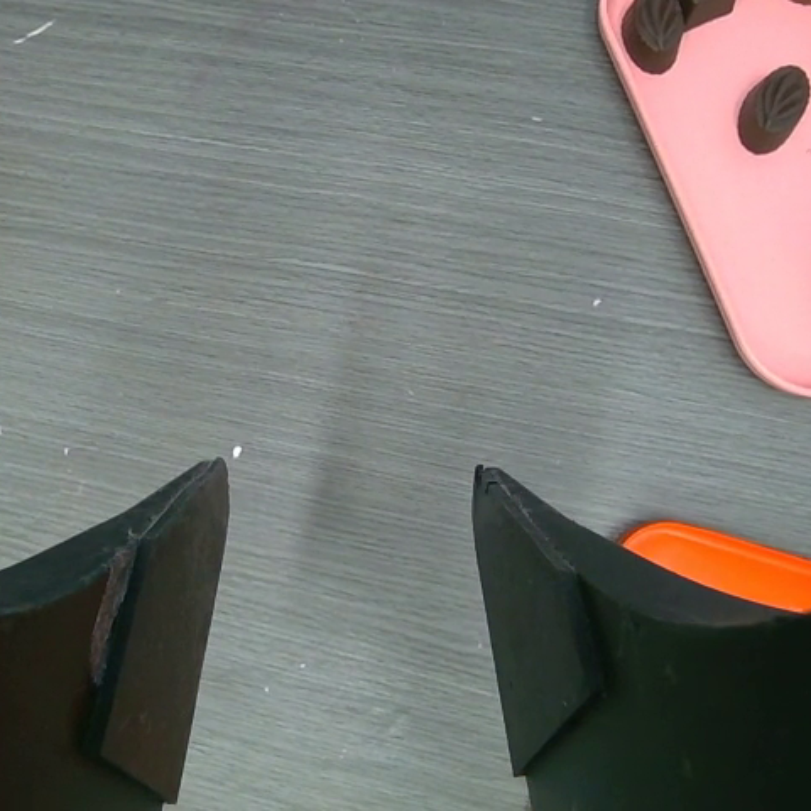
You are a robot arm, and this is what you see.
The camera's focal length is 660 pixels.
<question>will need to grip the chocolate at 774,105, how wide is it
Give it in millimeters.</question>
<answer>For the chocolate at 774,105, the width is 24 mm.</answer>
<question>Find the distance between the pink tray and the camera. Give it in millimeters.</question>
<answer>The z-distance from the camera to the pink tray is 288 mm.</answer>
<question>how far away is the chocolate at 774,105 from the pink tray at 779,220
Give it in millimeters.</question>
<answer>Going straight from the pink tray at 779,220 to the chocolate at 774,105 covers 48 mm.</answer>
